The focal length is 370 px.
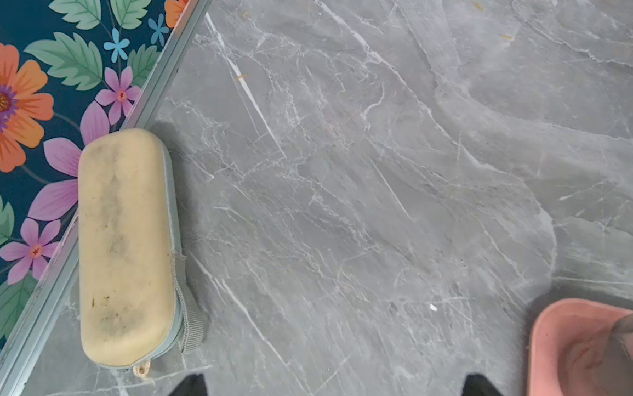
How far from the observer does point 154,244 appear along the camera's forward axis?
0.942 ft

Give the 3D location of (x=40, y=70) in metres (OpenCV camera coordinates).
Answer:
(-0.253, -0.111, 0.352)

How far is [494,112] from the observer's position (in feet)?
1.086

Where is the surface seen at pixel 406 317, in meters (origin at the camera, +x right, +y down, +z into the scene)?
(0.070, 0.086, 0.282)

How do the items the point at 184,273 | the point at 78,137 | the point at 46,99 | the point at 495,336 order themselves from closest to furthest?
the point at 495,336, the point at 184,273, the point at 46,99, the point at 78,137

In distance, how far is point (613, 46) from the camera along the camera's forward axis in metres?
0.336

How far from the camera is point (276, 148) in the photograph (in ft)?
1.153

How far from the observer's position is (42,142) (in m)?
0.367

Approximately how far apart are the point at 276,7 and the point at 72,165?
0.270m

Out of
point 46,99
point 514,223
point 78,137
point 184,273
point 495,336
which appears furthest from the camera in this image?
point 78,137

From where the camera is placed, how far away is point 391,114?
0.346m

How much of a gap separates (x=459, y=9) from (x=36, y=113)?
16.85 inches

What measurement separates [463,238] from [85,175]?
315 millimetres

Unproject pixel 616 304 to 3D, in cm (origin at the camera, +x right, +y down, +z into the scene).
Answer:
(22.3, 7.3, 26.2)

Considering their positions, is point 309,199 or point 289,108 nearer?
point 309,199

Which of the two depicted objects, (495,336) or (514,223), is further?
(514,223)

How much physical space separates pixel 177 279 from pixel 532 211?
28.6 cm

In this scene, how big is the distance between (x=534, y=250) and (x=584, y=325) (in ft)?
0.190

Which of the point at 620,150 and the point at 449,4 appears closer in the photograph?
the point at 620,150

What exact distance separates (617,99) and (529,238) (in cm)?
15.7

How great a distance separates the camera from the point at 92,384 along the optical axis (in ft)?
0.988

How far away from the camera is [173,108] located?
0.385 m

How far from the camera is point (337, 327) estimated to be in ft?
0.944
